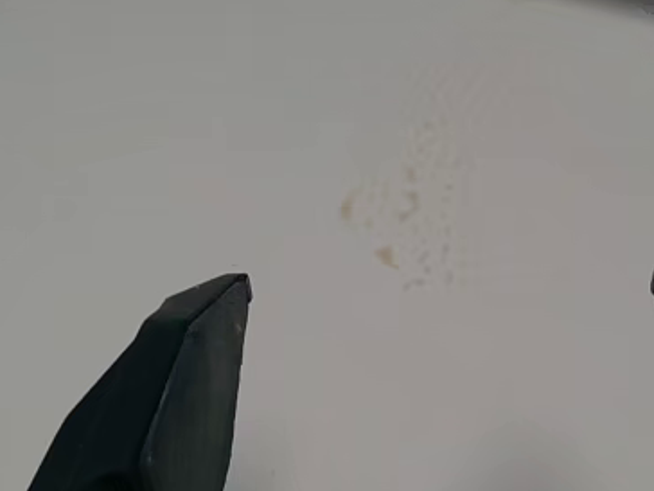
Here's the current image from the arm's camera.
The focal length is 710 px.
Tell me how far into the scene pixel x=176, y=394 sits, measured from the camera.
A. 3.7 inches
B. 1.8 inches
A.
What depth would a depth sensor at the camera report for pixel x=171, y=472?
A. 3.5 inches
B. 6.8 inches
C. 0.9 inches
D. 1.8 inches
A.
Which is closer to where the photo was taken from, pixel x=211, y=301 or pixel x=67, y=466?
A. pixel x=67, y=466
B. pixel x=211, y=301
A.
